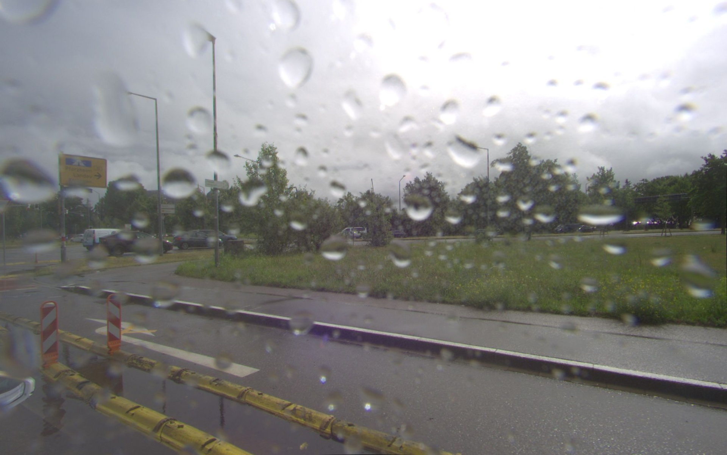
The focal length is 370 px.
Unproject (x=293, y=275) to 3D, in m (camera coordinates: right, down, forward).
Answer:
(-1.92, 1.07, 10.09)

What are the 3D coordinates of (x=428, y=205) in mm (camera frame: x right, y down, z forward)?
(10901, -4704, 62855)

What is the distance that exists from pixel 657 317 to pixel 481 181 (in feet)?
216

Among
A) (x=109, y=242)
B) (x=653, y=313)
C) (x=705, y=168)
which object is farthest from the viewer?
(x=705, y=168)

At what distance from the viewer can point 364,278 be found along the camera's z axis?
9302 millimetres

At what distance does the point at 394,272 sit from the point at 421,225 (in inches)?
2443

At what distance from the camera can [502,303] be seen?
6525mm

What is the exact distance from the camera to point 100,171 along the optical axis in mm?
14499

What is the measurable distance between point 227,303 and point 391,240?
20.5 meters

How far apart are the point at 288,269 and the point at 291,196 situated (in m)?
9.68

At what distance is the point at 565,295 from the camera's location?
23.3 feet

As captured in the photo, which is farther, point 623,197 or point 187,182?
point 623,197

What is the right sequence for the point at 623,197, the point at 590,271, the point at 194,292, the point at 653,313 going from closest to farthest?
the point at 653,313 < the point at 194,292 < the point at 590,271 < the point at 623,197

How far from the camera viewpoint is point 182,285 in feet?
33.8

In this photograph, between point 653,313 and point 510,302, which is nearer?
point 653,313

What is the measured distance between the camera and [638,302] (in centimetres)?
550

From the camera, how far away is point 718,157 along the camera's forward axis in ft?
160

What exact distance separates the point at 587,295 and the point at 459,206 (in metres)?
74.7

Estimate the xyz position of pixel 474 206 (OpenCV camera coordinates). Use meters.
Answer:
(19.84, -4.91, 66.95)

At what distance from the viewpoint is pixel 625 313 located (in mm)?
5556

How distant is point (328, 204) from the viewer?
21668 mm

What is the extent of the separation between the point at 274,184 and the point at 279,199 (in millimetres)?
824

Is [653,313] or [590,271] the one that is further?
[590,271]
